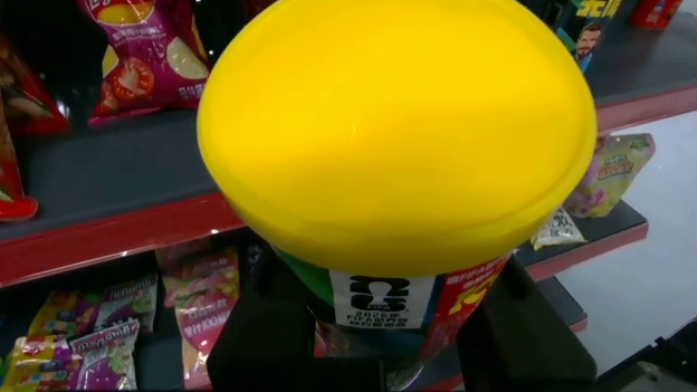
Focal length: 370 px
How far away from the viewer does the surface at x=96, y=233 sit? Answer in a sentence. By my estimate, the surface at x=96, y=233 is 323 mm from the camera.
What depth does the camera see the surface at x=149, y=309 at? Answer in a sentence. Along the camera's viewing axis, the surface at x=149, y=309 is 677 mm out.
At what distance from the camera does the surface at x=192, y=221 appear? Answer in a sentence. The distance between the camera and the surface at x=192, y=221 comes out to 342 mm.
What's the z-distance of the surface at x=626, y=264 from the camera? Answer in a sentence. The distance between the lens and the surface at x=626, y=264 is 1549 mm.
